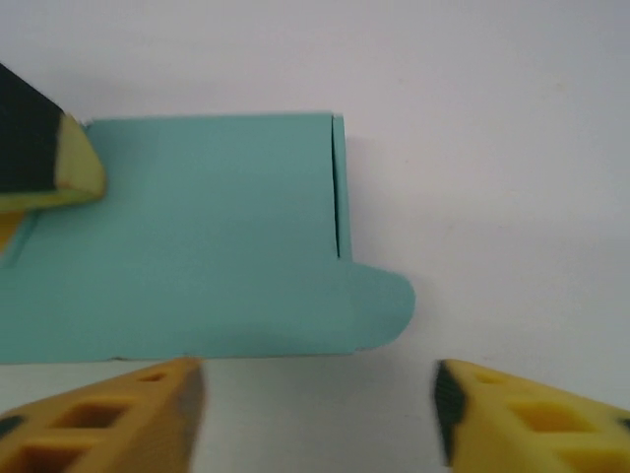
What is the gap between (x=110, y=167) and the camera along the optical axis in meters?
0.188

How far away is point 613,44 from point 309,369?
0.397 metres

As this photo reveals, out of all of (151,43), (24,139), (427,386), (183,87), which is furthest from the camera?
(151,43)

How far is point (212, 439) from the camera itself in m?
0.160

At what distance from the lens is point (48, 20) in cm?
38.7

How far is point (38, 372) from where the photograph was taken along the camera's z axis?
176 mm

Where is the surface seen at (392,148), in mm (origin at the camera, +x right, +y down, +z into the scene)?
(52, -60, 266)

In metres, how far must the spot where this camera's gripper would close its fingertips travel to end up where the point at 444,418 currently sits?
0.030

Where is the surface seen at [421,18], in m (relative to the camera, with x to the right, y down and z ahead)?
(0.104, -0.216, 0.380)

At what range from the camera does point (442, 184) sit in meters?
0.245

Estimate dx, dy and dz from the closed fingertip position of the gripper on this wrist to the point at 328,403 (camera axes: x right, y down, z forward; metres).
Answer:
(0.004, 0.038, 0.074)

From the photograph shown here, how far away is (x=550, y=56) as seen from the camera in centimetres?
33.6

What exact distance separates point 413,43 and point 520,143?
14.8 centimetres

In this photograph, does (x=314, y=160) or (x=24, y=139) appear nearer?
(x=24, y=139)

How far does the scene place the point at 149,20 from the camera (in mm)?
385

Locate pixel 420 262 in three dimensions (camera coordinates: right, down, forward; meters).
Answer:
(0.057, 0.015, 0.210)

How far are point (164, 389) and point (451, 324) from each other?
14.9 cm

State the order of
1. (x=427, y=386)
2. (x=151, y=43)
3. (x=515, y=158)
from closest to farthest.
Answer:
1. (x=427, y=386)
2. (x=515, y=158)
3. (x=151, y=43)

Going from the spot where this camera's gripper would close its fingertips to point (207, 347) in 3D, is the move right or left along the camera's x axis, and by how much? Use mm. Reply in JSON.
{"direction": "left", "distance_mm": 42}

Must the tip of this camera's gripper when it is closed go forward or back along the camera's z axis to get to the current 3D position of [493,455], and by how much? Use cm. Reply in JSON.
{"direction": "back", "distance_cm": 2.8}

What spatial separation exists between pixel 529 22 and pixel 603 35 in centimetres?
6.6

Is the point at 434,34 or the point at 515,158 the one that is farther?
the point at 434,34

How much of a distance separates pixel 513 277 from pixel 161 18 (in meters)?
0.402

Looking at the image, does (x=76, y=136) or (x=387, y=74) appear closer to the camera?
(x=76, y=136)

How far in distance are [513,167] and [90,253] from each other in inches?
9.93

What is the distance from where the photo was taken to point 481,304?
195 mm

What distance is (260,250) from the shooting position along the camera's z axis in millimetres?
163
